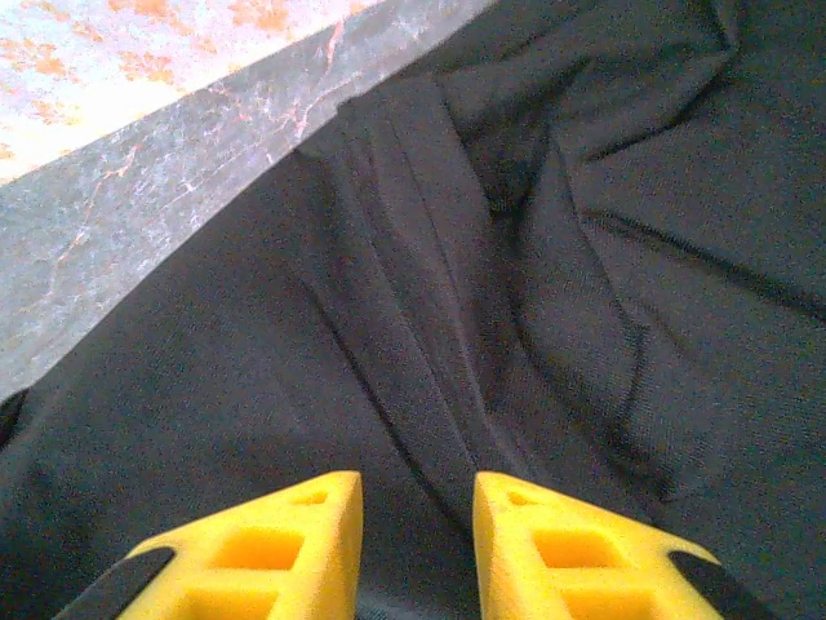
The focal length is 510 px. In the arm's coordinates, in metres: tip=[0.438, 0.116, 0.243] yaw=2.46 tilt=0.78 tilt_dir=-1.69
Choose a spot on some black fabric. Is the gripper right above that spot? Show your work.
Black fabric: at (540, 264)
Where the gripper would land: (554, 447)
Error right in the image ≈ -0.003 m
Error up in the image ≈ 0.070 m
Image right, in the arm's axes = (cos(yaw), sin(yaw)) = (cos(2.46), sin(2.46)) = (-0.777, 0.630)
Image up, in the arm's axes = (-sin(yaw), cos(yaw)) = (-0.630, -0.777)
Move = error right * image right + error up * image up = -0.003 * (-0.777, 0.630) + 0.070 * (-0.630, -0.777) = (-0.042, -0.056) m
Target = tip + move = (0.438, 0.116) + (-0.042, -0.056) = (0.396, 0.060) m
Distance to move = sqrt((-0.042)^2 + (-0.056)^2) = 0.070 m
Lined up (within 0.02 m)? 0.070 >= 0.02, so no
